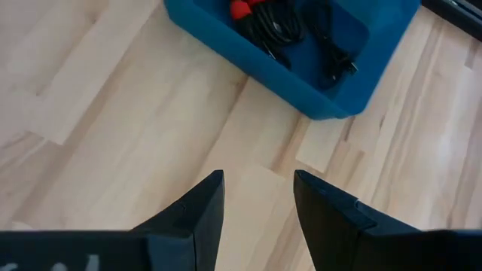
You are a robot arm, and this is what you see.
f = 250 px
teleop check: sideways distance from claw to the blue bin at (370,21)?
a: 0.171 metres to the right
b: 0.171 metres to the left
Answer: a
In the camera on the hand, the red strap at (242,12) is how much up or down from the gripper center line?
a: 0.092 metres down
b: 0.092 metres up
Answer: b
Tell me the along-axis distance from the gripper's tips to the blue bin.
a: 0.470 metres
b: 0.167 metres
c: 0.787 metres
d: 0.280 metres
Answer: d
Work out whether, in its camera frame, the gripper shifts up or down to point straight at the blue bin.
a: down
b: up
Answer: b
Please estimate how far the red strap at (242,12) lies ahead of the gripper tips along its pointing axis.
a: 0.123 metres
b: 0.219 metres
Answer: b
what sideways move puts the gripper in line with the red strap at (242,12)?
Answer: 0.010 metres to the left
